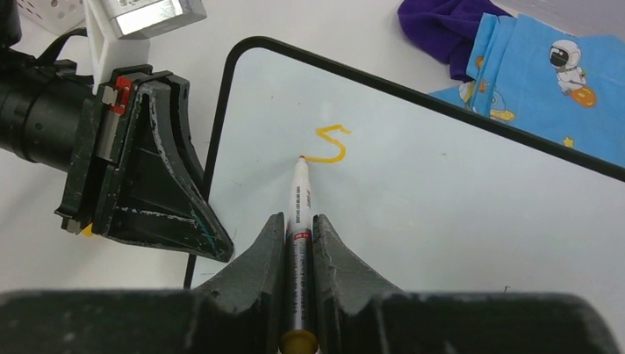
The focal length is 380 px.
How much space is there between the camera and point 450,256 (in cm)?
20.7

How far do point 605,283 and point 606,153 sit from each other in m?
0.279

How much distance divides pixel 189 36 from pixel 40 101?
0.266 m

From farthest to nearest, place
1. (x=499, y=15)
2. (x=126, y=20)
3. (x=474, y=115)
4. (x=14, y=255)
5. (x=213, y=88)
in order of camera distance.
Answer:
(x=499, y=15) > (x=213, y=88) > (x=14, y=255) > (x=126, y=20) > (x=474, y=115)

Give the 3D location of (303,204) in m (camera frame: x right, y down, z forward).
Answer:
(-0.004, 0.011, 0.151)

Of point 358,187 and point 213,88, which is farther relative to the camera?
point 213,88

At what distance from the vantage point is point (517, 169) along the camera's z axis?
179mm

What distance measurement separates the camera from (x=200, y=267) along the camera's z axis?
279 mm

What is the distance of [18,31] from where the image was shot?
214 mm

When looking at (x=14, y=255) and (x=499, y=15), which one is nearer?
(x=14, y=255)

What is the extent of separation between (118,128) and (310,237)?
0.473 ft

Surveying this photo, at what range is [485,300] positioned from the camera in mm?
34

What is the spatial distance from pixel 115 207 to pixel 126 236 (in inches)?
0.84

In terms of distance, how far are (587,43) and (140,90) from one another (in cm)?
48.1

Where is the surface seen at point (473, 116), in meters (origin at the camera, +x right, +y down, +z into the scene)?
(0.074, -0.028, 0.177)

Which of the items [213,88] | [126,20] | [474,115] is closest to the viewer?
[474,115]

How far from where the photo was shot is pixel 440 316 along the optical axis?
3.3 cm

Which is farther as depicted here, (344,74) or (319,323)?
(344,74)

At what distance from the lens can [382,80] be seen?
0.187 meters

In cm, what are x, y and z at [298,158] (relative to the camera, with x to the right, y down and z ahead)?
(-0.8, -1.0, 21.5)

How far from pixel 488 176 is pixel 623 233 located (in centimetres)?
6.2

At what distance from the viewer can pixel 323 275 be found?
0.088 m

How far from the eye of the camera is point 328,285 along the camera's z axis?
81 millimetres
